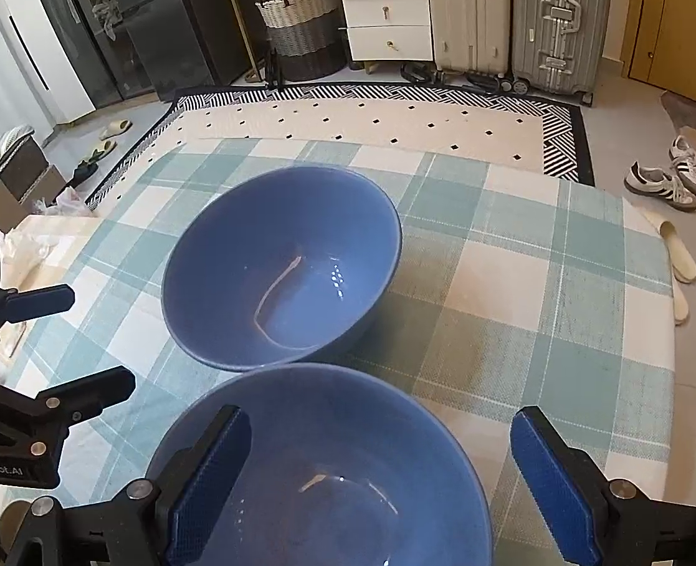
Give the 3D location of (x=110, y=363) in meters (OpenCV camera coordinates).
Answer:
(-0.274, 0.086, 0.370)

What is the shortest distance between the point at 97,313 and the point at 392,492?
42.3 centimetres

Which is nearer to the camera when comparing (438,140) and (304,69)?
(438,140)

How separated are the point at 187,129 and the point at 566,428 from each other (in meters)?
2.084

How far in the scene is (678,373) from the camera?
651 mm

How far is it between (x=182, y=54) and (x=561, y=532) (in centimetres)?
252.9

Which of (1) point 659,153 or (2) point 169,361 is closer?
(2) point 169,361

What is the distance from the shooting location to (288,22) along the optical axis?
1580 mm

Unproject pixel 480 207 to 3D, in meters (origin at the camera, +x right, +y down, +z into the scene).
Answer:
(0.139, -0.082, 0.386)

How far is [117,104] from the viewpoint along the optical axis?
245.5 cm

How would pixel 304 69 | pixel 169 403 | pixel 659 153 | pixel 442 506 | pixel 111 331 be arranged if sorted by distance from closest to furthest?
pixel 442 506 < pixel 169 403 < pixel 111 331 < pixel 659 153 < pixel 304 69

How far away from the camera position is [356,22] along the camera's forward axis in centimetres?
154.7

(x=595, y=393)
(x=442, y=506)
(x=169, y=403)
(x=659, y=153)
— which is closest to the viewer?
(x=442, y=506)

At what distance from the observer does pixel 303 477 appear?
23.7cm

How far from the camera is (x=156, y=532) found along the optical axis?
66 millimetres

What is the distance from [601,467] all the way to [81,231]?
0.979 metres

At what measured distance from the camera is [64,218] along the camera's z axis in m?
0.781

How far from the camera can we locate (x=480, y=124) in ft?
4.370

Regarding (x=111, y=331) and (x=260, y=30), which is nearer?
(x=111, y=331)

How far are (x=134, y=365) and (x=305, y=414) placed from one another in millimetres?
247

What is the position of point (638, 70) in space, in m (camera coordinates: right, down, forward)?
(1.603, -1.271, 1.458)

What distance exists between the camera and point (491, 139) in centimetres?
126.8

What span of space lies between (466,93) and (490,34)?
314 mm
